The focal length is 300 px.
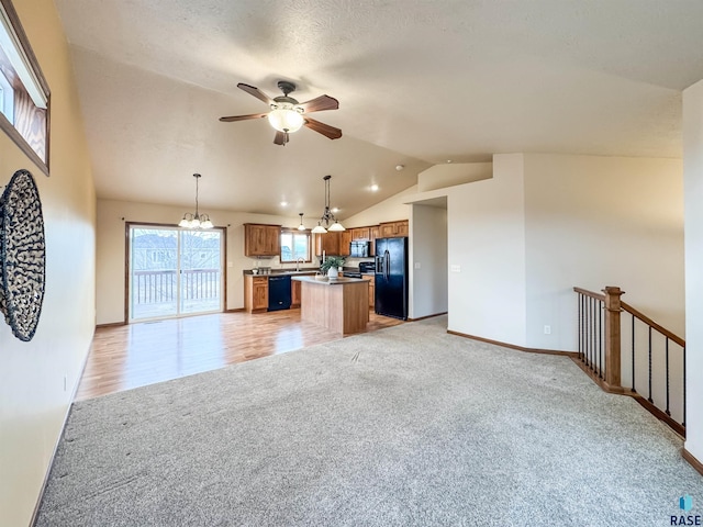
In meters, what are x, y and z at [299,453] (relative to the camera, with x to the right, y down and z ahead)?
(-0.37, 1.35, 2.11)

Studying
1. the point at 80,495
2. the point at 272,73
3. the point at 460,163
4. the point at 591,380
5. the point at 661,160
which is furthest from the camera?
the point at 460,163

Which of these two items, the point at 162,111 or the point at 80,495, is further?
the point at 162,111

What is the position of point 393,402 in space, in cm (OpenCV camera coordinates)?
(40, 133, 284)

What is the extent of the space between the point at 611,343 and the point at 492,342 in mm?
1635

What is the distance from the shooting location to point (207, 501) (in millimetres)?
1704

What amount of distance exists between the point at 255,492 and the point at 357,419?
995 mm

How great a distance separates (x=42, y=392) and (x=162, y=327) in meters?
4.56

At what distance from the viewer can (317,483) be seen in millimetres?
1833

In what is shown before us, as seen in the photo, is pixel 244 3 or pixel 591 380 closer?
pixel 244 3

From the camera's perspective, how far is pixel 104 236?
19.7ft

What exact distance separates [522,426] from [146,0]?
4.08 metres

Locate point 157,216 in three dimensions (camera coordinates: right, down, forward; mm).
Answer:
(-4284, -1032, 6566)

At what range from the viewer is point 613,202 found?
13.3 feet

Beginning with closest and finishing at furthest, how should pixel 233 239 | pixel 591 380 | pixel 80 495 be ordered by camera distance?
pixel 80 495 → pixel 591 380 → pixel 233 239

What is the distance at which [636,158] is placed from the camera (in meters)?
4.00

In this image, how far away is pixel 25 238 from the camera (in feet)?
4.44

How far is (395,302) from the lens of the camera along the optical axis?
21.4 feet

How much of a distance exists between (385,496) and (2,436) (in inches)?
71.0

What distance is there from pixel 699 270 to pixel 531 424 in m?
1.63

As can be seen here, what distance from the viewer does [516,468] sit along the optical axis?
1.96m

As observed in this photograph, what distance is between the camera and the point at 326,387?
3180mm

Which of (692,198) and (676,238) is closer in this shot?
(692,198)
